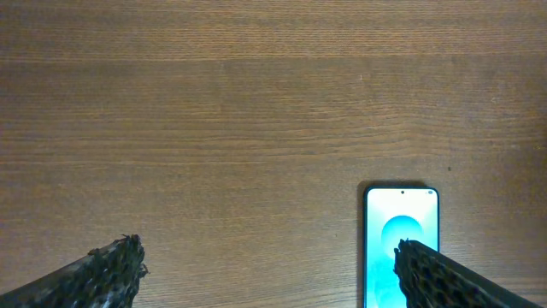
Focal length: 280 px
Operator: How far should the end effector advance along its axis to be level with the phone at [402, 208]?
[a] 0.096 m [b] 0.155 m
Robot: b
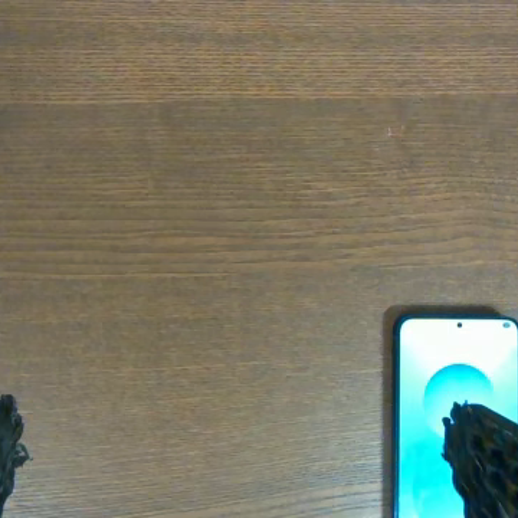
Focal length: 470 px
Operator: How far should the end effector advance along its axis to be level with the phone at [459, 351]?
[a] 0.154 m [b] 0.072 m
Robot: a
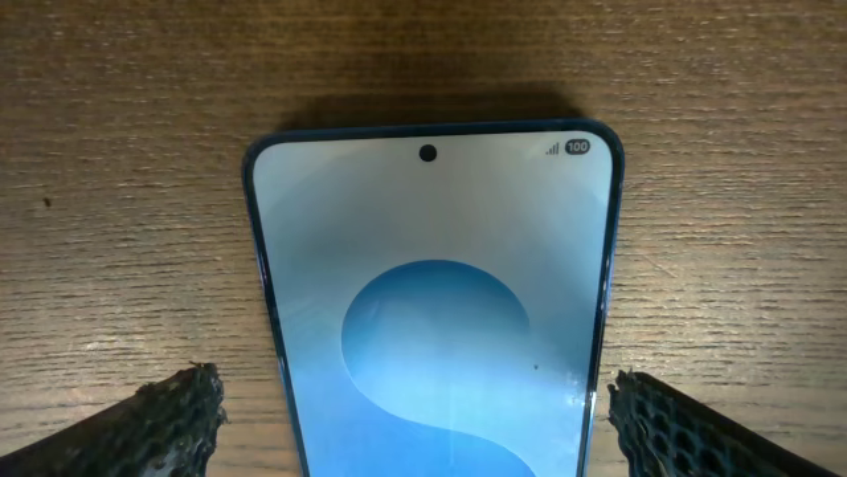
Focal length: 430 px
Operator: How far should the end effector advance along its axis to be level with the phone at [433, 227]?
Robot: 0.012 m
